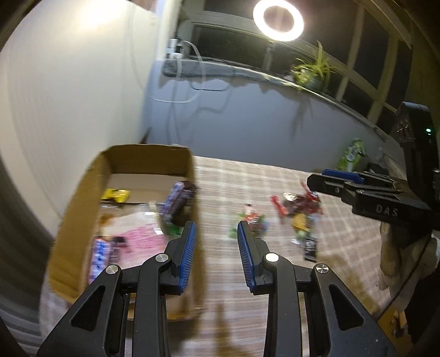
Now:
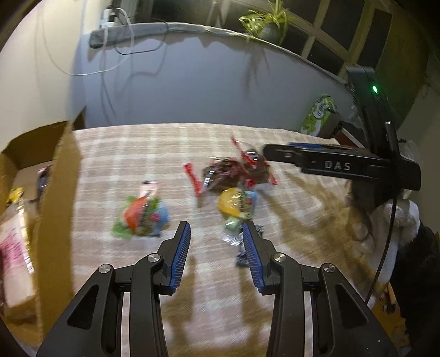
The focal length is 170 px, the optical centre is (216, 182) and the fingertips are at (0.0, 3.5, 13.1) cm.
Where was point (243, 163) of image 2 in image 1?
[308, 198]
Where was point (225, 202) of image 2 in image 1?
[297, 221]
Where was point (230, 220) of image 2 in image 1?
[300, 232]
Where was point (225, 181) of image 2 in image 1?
[297, 210]
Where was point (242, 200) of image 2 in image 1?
[306, 221]
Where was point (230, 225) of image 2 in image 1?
[300, 235]
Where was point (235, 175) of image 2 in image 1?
[303, 206]
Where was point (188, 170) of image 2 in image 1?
[274, 200]
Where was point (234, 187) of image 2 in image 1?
[301, 213]
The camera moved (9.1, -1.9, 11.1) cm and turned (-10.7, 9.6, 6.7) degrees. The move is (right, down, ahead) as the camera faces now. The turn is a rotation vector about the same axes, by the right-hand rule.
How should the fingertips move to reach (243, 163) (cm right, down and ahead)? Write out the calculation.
Same point in image 1: (308, 198)
Lens distortion: too large to triangulate
Depth ≈ 20.1 cm
Right of the camera = (x − centre x) × depth ÷ focal length = (243 − 216) × 20.1 ÷ 170 = 3.2 cm
Down from the camera = (y − centre y) × depth ÷ focal length = (163 − 182) × 20.1 ÷ 170 = -2.2 cm
From the fingertips = (right, down, depth) − fingertips = (3.2, -2.2, 20.1) − (0.0, 3.5, 13.1) = (3.2, -5.7, 7.0) cm
Between the fingers? no
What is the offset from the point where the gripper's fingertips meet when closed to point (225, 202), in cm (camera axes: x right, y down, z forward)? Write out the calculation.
Same point in image 1: (297, 221)
Lens distortion: too large to triangulate
Depth ≈ 18.5 cm
Right of the camera = (x − centre x) × depth ÷ focal length = (225 − 216) × 18.5 ÷ 170 = 1.0 cm
Down from the camera = (y − centre y) × depth ÷ focal length = (202 − 182) × 18.5 ÷ 170 = 2.2 cm
From the fingertips = (right, down, depth) − fingertips = (1.0, 2.2, 18.5) − (0.0, 3.5, 13.1) = (1.0, -1.3, 5.4) cm
Between the fingers? no
